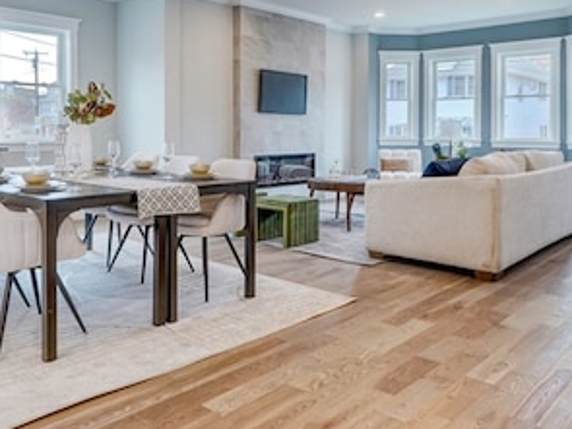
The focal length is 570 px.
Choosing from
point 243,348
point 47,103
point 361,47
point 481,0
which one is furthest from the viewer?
point 361,47

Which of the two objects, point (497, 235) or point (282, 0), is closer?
point (497, 235)

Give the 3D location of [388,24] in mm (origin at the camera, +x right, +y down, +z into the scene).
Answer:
(1604, -3004, 8723)

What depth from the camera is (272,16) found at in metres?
7.30

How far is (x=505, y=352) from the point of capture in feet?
9.38

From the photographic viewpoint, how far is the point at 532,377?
2592 millimetres

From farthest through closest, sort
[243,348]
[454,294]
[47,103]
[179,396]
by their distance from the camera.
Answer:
[47,103]
[454,294]
[243,348]
[179,396]

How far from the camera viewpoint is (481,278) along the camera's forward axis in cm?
417

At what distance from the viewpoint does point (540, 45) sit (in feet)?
26.5

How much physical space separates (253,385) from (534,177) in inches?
124

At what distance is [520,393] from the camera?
244cm

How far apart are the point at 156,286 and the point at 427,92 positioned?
7173 mm

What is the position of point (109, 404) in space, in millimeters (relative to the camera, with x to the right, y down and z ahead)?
(-690, 726, 2255)

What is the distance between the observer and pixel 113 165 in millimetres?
3933

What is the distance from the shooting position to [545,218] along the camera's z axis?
16.2 ft

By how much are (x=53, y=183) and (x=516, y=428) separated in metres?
2.55

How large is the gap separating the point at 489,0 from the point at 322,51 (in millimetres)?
2342

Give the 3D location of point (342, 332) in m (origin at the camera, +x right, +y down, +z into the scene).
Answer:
(0.28, 0.60, 3.06)

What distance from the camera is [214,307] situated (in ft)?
11.2

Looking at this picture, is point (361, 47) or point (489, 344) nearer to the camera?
point (489, 344)

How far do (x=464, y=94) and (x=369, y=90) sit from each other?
1462mm

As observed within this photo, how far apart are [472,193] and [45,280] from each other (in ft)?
9.54

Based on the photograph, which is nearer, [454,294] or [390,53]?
[454,294]
